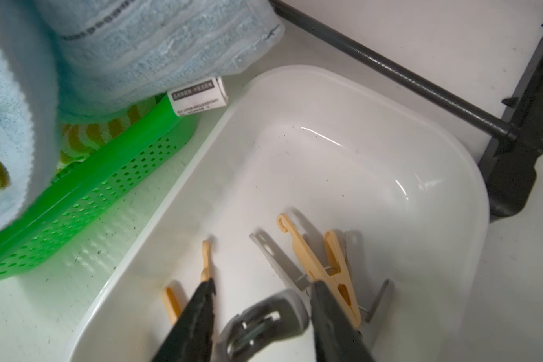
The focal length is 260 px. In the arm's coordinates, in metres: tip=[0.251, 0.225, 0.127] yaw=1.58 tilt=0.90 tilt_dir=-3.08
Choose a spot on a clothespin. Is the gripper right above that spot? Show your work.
Clothespin: at (338, 281)
Where the gripper would land: (273, 284)
Offset right in the image ~ 0.043 m
Offset up in the image ~ 0.003 m
Image right, in the arm's axes = (cos(yaw), sin(yaw)) = (cos(1.58), sin(1.58)) = (-0.009, 1.000)
Image up, in the arm's axes = (-sin(yaw), cos(yaw)) = (-1.000, -0.009)
Move = offset right * image right + offset up * image up = 0.043 * (-0.009, 1.000) + 0.003 * (-1.000, -0.009) = (-0.003, 0.043) m
New position = tip + move = (0.251, 0.225) + (-0.003, 0.043) = (0.248, 0.268) m
Length of the move = sqrt((-0.003)**2 + 0.043**2) = 0.043 m
Lined up (within 0.02 m)? 0.043 >= 0.02, so no
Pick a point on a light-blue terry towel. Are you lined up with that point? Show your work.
Light-blue terry towel: at (112, 6)
Where the gripper would land: (273, 284)
Offset right in the image ~ -0.054 m
Offset up in the image ~ 0.091 m
Image right, in the arm's axes = (cos(yaw), sin(yaw)) = (cos(1.58), sin(1.58)) = (-0.009, 1.000)
Image up, in the arm's axes = (-sin(yaw), cos(yaw)) = (-1.000, -0.009)
Move = offset right * image right + offset up * image up = -0.054 * (-0.009, 1.000) + 0.091 * (-1.000, -0.009) = (-0.091, -0.055) m
New position = tip + move = (0.251, 0.225) + (-0.091, -0.055) = (0.160, 0.170) m
Length of the move = sqrt((-0.091)**2 + (-0.055)**2) = 0.106 m
Lined up (within 0.02 m)? 0.106 >= 0.02, so no
